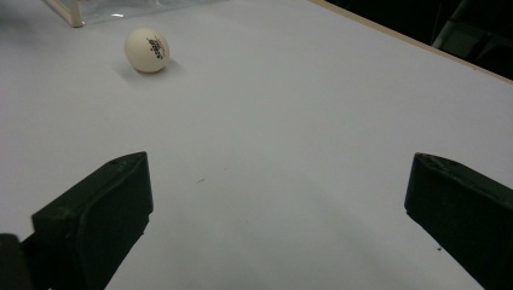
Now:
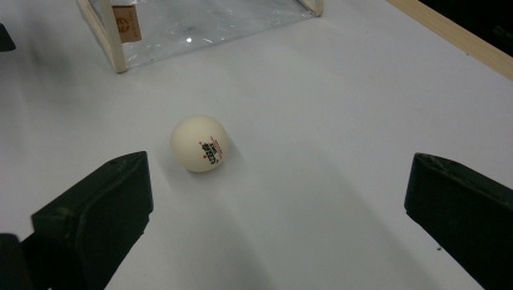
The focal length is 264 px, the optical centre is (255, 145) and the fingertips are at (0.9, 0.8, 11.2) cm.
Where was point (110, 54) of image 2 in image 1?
[66, 14]
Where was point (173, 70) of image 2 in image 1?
[123, 27]
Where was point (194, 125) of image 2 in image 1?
[141, 31]
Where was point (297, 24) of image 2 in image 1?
[220, 3]
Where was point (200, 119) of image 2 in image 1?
[145, 29]
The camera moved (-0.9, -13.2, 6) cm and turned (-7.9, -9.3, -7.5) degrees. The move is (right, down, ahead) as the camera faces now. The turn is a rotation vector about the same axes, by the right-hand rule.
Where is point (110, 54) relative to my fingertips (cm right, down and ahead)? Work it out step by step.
In image 1: (66, 14)
Lens distortion: small
With the camera's turn undone = (66, 14) rotated by (7.9, 9.3, 7.5) degrees = (132, -41)
Parallax in y = -41 - 54 = -95 px
Pixels from centre = -41 - 145 = -186 px
Depth = (focal length * move down - pixels from centre * move ahead) / parallax = (264 * (-13.2) - (-186) * 6) / (-95) = (-3484.8 - (-1116)) / (-95) = -2368.8 / (-95) = 24.9 cm
Right of the camera: about -13.9 cm
Down from the camera: about -8.6 cm
From the fingertips = (right, down, depth) - fingertips = (-13.9, -8.6, 24.9) - (0.9, 0.8, 11.2) = (-14.8, -9.4, 13.7) cm
Would the fingertips close on that exact spot? no
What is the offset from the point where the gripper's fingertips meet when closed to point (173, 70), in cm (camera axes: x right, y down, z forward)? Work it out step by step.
In image 1: (123, 27)
Lens distortion: small
With the camera's turn undone = (123, 27) rotated by (7.9, 9.3, 7.5) degrees = (184, -25)
Parallax in y = -25 - 70 = -95 px
Pixels from centre = -25 - 145 = -170 px
Depth = (focal length * move down - pixels from centre * move ahead) / parallax = (264 * (-13.2) - (-170) * 6) / (-95) = (-3484.8 - (-1020)) / (-95) = -2464.8 / (-95) = 25.9 cm
Right of the camera = (x - centre x) * depth / focal length = (173 - 255) * 25.9 / 264 = -8.0 cm
Down from the camera = (y - centre y) * depth / focal length = (70 - 145) * 25.9 / 264 = -7.4 cm
From the fingertips = (right, down, depth) - fingertips = (-8.0, -7.4, 25.9) - (0.9, 0.8, 11.2) = (-8.9, -8.2, 14.7) cm
Would the fingertips close on that exact spot? no
